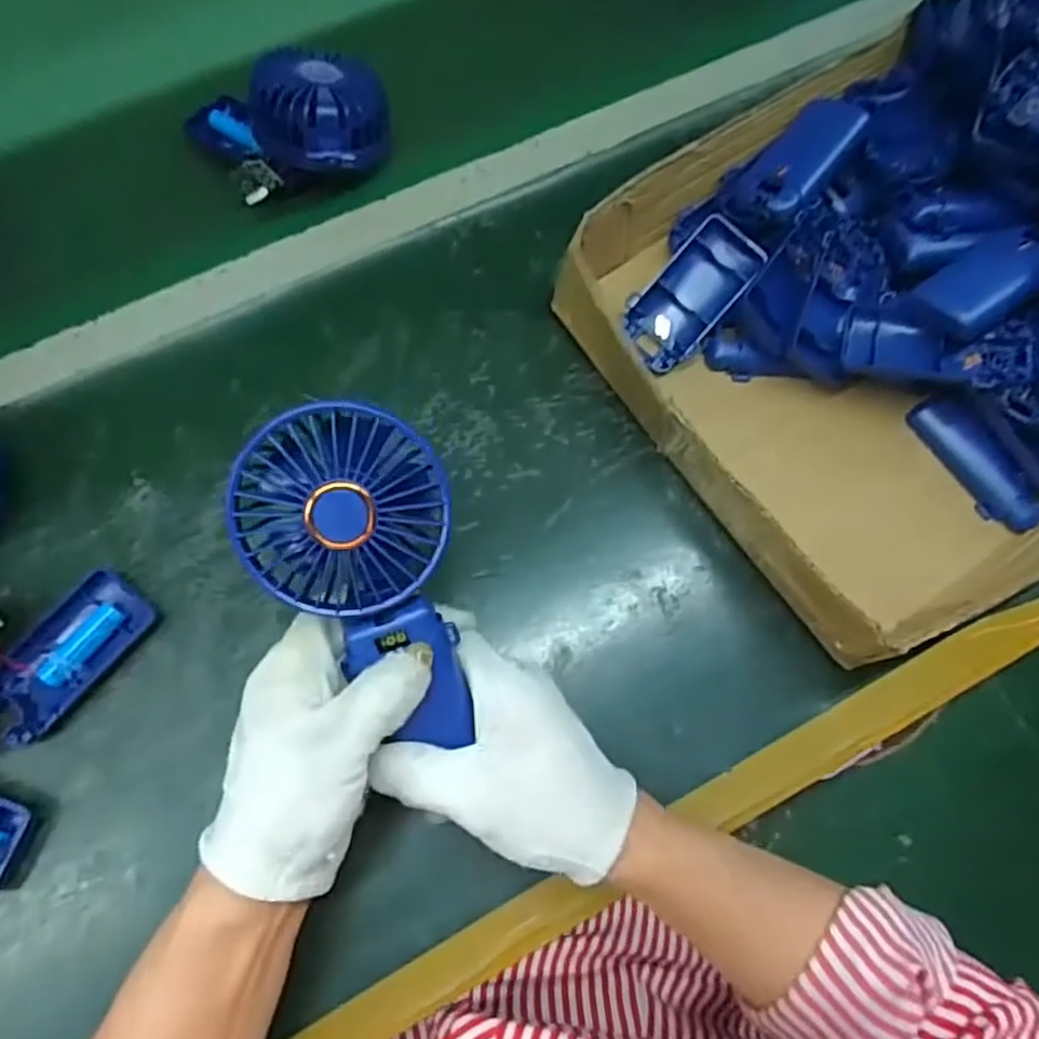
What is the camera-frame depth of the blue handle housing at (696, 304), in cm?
44.0
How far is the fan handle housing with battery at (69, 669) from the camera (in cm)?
38.6
